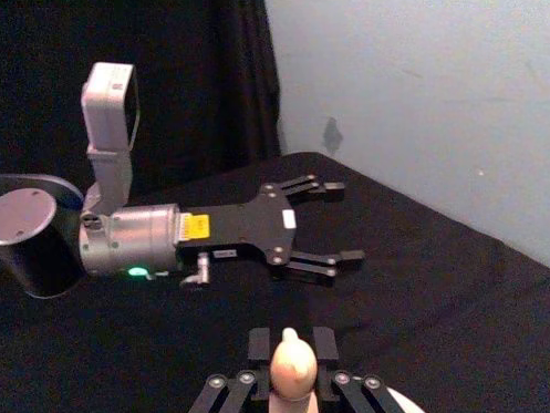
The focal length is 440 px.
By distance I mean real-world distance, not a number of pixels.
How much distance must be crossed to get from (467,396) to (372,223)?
0.290 meters

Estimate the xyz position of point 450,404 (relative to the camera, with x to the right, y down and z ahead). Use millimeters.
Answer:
(137, 154, 338)

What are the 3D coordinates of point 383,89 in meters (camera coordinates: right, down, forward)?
(0.160, -0.173, 0.641)

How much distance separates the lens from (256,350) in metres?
0.145

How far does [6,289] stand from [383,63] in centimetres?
59.1

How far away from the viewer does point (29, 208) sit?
33.4 cm

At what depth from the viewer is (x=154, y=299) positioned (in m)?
0.504

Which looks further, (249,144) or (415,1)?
(249,144)

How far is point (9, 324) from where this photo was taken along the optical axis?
0.483 metres

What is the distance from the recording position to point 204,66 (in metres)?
0.915

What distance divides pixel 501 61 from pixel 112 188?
40.8 centimetres

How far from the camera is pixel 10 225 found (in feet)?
1.058

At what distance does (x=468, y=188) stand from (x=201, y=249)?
1.208 feet

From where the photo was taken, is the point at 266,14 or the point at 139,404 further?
the point at 266,14

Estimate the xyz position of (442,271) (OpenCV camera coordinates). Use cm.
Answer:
(18.6, 7.3, 48.7)

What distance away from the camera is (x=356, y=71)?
2.251ft

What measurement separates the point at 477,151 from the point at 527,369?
26.0 centimetres

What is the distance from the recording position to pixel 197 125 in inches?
37.38

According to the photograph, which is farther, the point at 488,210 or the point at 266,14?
the point at 266,14

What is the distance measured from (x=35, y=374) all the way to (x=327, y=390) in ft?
1.253

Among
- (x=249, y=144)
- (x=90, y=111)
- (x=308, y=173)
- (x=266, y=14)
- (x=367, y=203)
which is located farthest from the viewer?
(x=249, y=144)

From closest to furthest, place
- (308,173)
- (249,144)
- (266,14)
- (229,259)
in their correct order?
(229,259), (308,173), (266,14), (249,144)

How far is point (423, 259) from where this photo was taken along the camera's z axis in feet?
1.677
